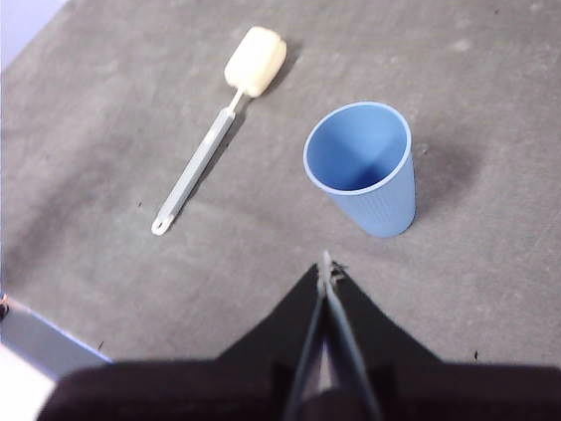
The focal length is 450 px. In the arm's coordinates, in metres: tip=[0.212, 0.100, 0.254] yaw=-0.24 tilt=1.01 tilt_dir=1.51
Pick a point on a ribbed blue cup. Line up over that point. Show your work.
Ribbed blue cup: at (356, 154)
Going straight down, the gripper lands at: (413, 414)
Gap right in the image ~ -0.023 m
Gap up in the image ~ 0.199 m
Image right, in the arm's axes = (cos(yaw), sin(yaw)) = (cos(-0.24), sin(-0.24)) = (0.971, -0.238)
Image up, in the arm's axes = (-sin(yaw), cos(yaw)) = (0.238, 0.971)
Move = gap right * image right + gap up * image up = -0.023 * (0.971, -0.238) + 0.199 * (0.238, 0.971) = (0.025, 0.199) m
Target = tip + move = (0.212, 0.100) + (0.025, 0.199) = (0.237, 0.299) m
Length of the move = sqrt(0.025**2 + 0.199**2) = 0.201 m
Lined up already (within 0.02 m)? 0.201 >= 0.02, so no
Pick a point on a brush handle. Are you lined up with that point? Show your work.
Brush handle: at (193, 170)
Going straight down, the gripper lands at: (413, 414)
Gap right in the image ~ -0.221 m
Gap up in the image ~ 0.256 m
Image right, in the arm's axes = (cos(yaw), sin(yaw)) = (cos(-0.24), sin(-0.24)) = (0.971, -0.238)
Image up, in the arm's axes = (-sin(yaw), cos(yaw)) = (0.238, 0.971)
Move = gap right * image right + gap up * image up = -0.221 * (0.971, -0.238) + 0.256 * (0.238, 0.971) = (-0.154, 0.301) m
Target = tip + move = (0.212, 0.100) + (-0.154, 0.301) = (0.058, 0.401) m
Length of the move = sqrt((-0.154)**2 + 0.301**2) = 0.338 m
Lined up (within 0.02 m)? 0.338 >= 0.02, so no
